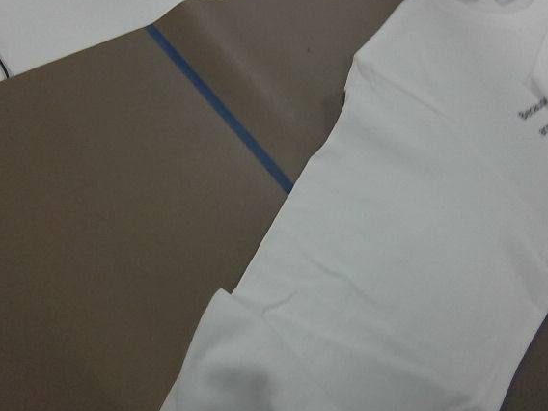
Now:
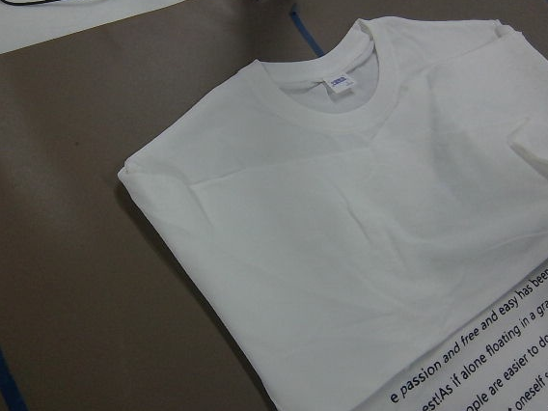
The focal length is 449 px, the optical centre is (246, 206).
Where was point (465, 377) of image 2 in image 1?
out of view
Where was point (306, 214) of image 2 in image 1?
[514, 87]
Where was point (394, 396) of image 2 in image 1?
out of view
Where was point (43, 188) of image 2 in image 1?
[295, 81]
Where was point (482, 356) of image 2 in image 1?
out of view
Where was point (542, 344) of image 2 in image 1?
out of view
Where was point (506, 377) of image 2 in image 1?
out of view
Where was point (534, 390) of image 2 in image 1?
out of view
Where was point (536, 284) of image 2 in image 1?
out of view
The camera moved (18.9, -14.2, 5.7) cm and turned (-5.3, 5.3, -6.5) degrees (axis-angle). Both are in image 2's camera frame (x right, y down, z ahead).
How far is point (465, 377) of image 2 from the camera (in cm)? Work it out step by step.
Same point in image 1: out of view, so can't triangulate
Depth: about 37.3 cm
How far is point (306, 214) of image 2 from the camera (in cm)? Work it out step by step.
Same point in image 1: (514, 87)
Lens distortion: small
Without the rotation = (514, 87) rotated by (5.3, -5.3, 6.5) degrees = (480, 77)
Shift in x = 480 - 306 = 174 px
Pixels from centre = 480 - 246 = 234 px
Depth = (focal length * move right - pixels from centre * move ahead) / shift = (449 * 18.9 - 234 * 5.7) / 174 = (8486.1 - 1333.8) / 174 = 7152.3 / 174 = 41.1 cm
